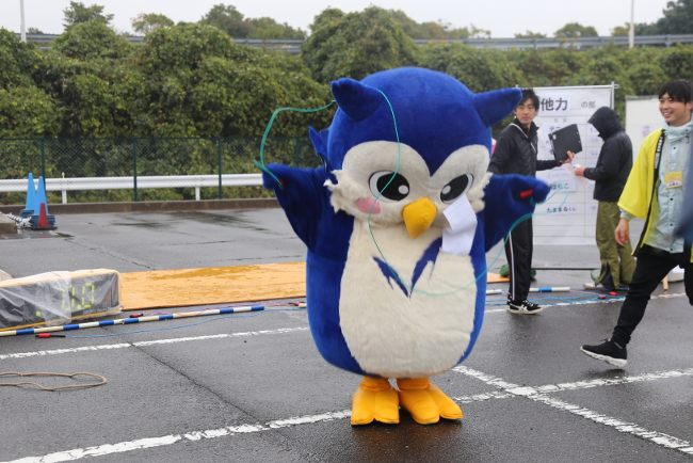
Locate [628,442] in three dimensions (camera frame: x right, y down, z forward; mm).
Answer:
(1429, 1067, 3779)

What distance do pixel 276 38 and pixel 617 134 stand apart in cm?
3645

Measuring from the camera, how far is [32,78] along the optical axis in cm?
2083

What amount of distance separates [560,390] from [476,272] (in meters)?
1.23

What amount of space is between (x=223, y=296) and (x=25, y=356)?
244 cm

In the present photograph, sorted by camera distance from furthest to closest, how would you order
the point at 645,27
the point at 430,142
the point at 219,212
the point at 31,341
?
the point at 645,27 → the point at 219,212 → the point at 31,341 → the point at 430,142

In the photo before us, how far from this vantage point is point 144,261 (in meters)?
9.77

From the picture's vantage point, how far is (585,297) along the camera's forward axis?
7.69 meters

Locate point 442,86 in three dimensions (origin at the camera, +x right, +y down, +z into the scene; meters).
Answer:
(0.47, -0.71, 3.65)

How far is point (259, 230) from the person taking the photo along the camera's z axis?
45.8 ft

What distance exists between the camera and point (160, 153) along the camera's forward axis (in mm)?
19406

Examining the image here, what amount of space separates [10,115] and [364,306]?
18.2 m

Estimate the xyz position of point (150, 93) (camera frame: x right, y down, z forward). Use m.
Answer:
(-5.72, -4.04, 21.81)

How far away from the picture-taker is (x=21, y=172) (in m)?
17.6

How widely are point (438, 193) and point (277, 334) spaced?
276 cm

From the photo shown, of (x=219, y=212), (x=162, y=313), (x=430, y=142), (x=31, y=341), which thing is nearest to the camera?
(x=430, y=142)

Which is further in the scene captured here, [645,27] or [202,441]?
[645,27]

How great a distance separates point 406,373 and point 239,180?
16848 millimetres

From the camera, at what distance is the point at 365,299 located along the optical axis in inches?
146

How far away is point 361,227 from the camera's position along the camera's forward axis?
12.3ft

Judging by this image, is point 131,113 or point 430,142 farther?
point 131,113

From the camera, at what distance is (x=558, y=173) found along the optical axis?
8.98 metres

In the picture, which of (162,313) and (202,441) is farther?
(162,313)
